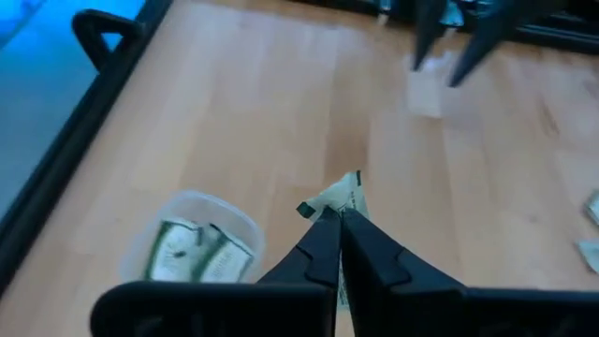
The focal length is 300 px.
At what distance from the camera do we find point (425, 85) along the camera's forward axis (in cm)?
40.8

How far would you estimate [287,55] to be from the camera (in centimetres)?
40.3

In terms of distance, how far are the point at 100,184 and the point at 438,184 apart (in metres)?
0.343

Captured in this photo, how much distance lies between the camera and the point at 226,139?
1.066 feet

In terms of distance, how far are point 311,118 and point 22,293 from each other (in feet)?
0.989

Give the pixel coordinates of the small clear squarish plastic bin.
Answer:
[198, 245]

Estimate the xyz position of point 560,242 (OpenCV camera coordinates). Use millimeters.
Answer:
(271, 75, 314)

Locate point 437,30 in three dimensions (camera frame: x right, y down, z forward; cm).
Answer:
(8.6, -9.0, 19.1)

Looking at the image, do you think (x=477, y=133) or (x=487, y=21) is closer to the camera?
(x=487, y=21)

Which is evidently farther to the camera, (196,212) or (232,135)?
(232,135)

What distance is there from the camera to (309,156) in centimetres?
32.8

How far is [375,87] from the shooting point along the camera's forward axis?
394 millimetres

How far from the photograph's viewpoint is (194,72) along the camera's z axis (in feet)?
1.208

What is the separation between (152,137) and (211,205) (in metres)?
0.142

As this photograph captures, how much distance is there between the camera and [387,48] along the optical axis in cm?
43.7

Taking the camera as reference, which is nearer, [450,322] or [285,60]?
[450,322]

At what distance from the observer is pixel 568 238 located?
0.318 metres

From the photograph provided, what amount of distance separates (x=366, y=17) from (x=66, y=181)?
1.464ft
